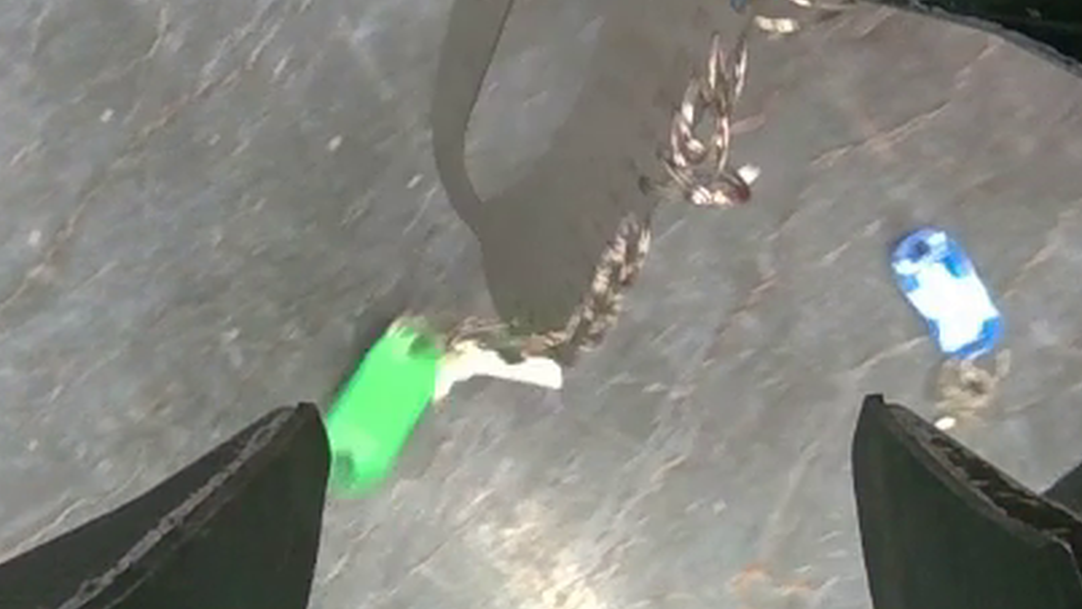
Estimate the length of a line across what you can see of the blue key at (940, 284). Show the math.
Physical span: about 5.0 cm
Edge pixels: (910, 238), (987, 354)
Span in the image = sqrt((987 - 910)^2 + (354 - 238)^2) = 139 px
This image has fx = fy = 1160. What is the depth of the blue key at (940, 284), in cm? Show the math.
Depth = focal length * physical span / span in the image = 1160 * 5.0 / 139 = 41.7 cm
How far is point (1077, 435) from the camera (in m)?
0.422
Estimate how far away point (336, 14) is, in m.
0.351
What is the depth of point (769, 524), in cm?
37.1
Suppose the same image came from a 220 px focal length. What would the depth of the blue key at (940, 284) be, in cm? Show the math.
Depth = focal length * physical span / span in the image = 220 * 5.0 / 139 = 7.9 cm
